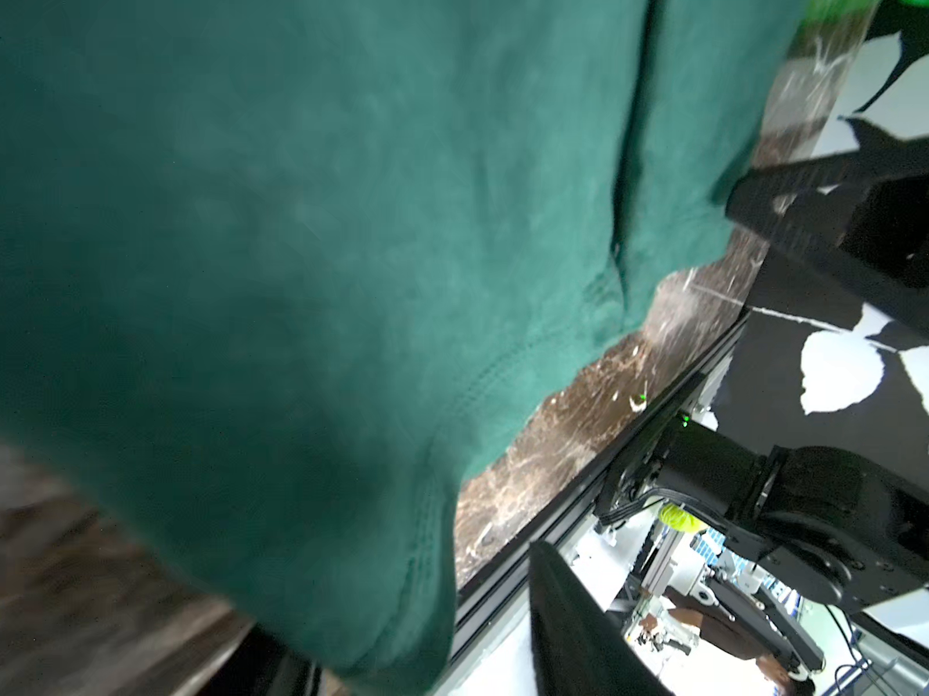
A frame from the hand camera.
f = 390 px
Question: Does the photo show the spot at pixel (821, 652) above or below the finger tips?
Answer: Below.

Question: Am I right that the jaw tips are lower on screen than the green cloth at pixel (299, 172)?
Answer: Yes.

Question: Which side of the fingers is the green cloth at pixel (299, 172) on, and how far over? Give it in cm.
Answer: Left: 1.6 cm.

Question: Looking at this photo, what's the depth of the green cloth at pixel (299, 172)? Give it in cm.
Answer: 5.1 cm.

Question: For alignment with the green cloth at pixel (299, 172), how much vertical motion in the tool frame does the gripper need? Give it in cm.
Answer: Up: 8.3 cm.

